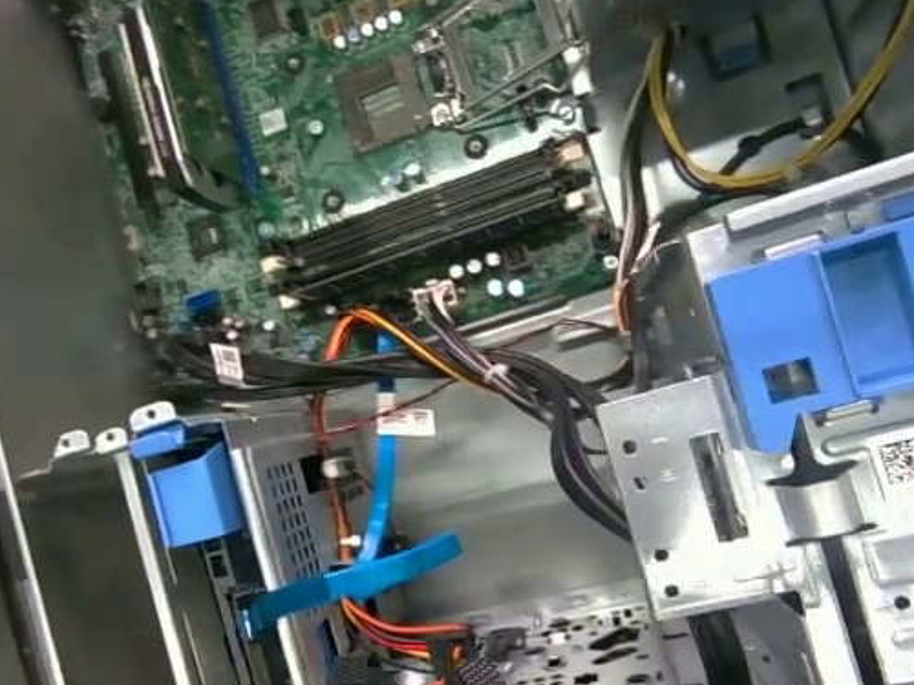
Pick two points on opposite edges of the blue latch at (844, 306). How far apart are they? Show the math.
True size ≈ 3.8 cm
Opposite edges: (825, 245), (873, 396)
Size in pixels = √((873 − 825)² + (396 − 245)²) = 158 px
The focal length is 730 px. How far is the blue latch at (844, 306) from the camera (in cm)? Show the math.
Depth = focal length × true size ÷ size in pixels = 730 × 3.8 ÷ 158 = 17.6 cm
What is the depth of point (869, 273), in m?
0.174
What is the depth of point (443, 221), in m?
0.350
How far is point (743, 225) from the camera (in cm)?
18.1
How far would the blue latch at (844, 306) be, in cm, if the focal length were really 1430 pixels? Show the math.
Depth = focal length × true size ÷ size in pixels = 1430 × 3.8 ÷ 158 = 34.4 cm
